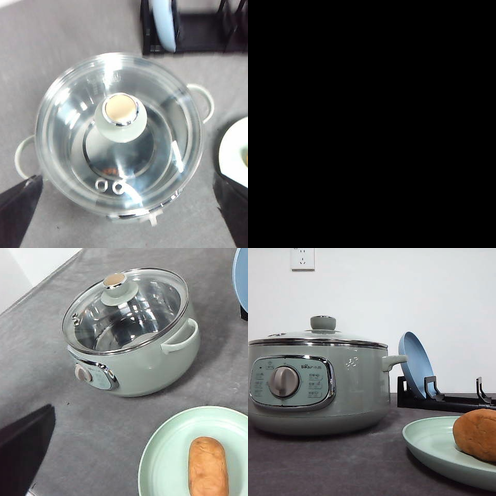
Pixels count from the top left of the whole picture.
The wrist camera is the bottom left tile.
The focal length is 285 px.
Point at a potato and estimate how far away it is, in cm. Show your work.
Location: (209, 469)
Endpoints: (188, 466), (226, 466)
Apparent span = 226 − 188 = 38 px
Actual span ≈ 5.1 cm
Distance from the camera = focal length × actual span ÷ apparent span = 285 × 5.1 ÷ 38 = 38.2 cm
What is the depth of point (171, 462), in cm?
43.1
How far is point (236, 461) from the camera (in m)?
0.410
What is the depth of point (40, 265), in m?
1.481
